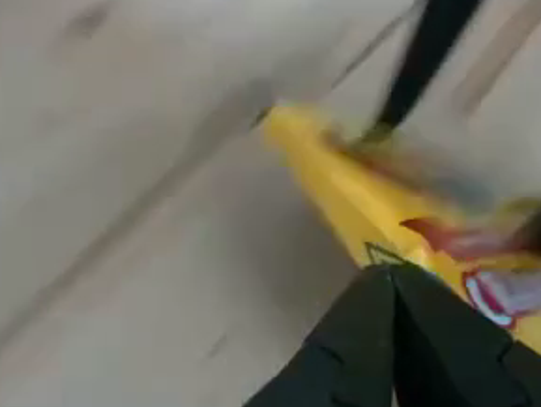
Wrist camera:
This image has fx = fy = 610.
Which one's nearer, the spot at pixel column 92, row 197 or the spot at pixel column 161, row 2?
spot at pixel column 92, row 197
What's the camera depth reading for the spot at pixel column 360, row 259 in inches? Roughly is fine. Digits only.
5
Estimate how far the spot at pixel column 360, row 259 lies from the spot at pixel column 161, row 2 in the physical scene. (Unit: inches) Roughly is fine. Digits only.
5
